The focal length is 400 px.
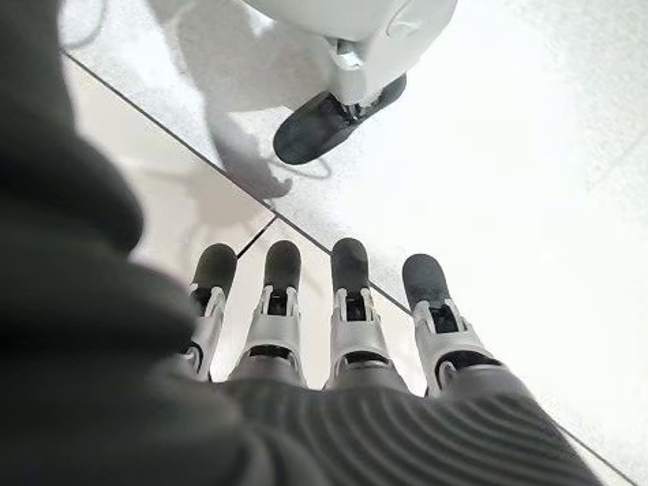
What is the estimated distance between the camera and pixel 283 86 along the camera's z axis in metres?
0.514

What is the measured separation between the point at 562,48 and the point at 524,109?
0.245ft

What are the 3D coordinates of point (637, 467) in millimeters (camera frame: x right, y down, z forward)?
(395, 284, 532)

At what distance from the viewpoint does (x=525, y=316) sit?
54.9 cm

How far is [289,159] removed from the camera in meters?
0.522

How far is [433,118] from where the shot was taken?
20.39 inches

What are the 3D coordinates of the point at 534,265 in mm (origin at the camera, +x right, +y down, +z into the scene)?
(261, 29, 538)

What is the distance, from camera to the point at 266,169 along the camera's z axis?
53.3 cm

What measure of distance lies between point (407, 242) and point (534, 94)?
219 millimetres

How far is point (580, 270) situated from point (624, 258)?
0.050 meters

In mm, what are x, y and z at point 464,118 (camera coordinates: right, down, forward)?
(166, -149, 516)

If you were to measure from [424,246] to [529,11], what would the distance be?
286 mm

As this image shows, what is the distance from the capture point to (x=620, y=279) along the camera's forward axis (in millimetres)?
533

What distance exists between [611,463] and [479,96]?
0.490 m

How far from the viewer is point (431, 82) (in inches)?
20.14

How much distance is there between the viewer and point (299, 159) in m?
0.522

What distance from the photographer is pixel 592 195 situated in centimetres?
52.1

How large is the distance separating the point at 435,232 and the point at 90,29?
51.4cm
